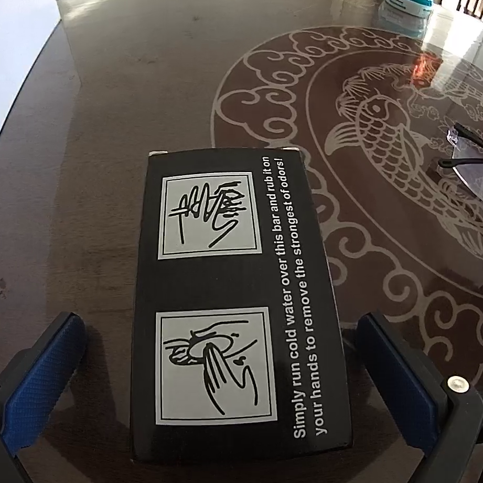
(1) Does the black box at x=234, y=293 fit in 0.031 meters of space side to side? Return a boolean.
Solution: false
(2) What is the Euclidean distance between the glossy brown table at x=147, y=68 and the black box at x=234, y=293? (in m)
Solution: Measured in 3D, the distance from the glossy brown table at x=147, y=68 to the black box at x=234, y=293 is 0.174 meters.
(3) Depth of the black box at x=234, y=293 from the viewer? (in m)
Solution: The estimated depth of the black box at x=234, y=293 from the camera is 0.091 meters.
